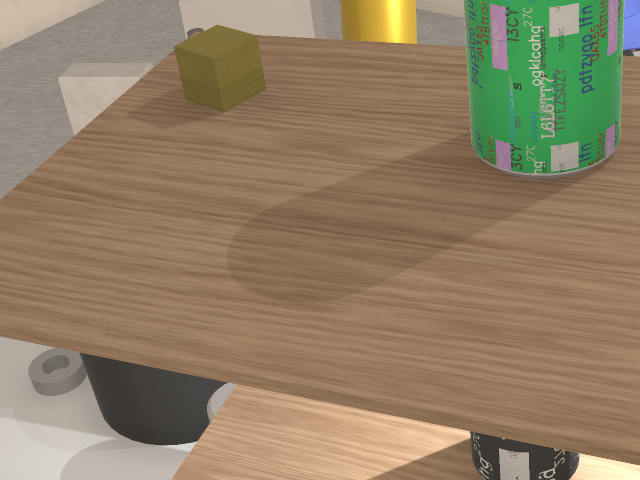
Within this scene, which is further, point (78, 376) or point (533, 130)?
point (78, 376)

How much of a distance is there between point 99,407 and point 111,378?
99 mm

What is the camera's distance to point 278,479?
690mm

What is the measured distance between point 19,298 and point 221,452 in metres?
0.300

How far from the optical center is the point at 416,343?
1.279 feet

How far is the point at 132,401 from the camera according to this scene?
1074 millimetres

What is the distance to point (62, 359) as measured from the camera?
122.2 centimetres

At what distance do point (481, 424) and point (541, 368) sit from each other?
0.033 metres

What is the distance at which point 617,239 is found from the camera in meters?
0.427

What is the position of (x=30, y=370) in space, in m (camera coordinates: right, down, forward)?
(-0.322, 0.145, 1.203)

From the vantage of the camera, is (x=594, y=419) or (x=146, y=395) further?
(x=146, y=395)

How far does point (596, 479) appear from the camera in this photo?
25.83 inches

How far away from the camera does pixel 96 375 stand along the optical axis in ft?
3.558

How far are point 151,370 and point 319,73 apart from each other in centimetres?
52.9

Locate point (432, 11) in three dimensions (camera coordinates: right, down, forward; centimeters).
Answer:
(42.7, -86.7, 410.1)

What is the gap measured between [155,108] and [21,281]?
15.5cm

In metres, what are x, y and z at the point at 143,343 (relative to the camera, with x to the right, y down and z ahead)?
(-0.067, 0.039, 0.410)

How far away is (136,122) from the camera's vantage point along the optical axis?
567 mm

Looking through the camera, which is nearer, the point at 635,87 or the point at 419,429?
the point at 635,87

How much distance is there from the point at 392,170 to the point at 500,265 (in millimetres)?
90

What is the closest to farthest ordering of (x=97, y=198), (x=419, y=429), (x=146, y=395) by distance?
(x=97, y=198)
(x=419, y=429)
(x=146, y=395)

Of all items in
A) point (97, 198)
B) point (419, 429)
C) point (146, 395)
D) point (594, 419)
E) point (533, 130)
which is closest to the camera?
point (594, 419)

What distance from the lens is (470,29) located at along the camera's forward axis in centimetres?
45.2
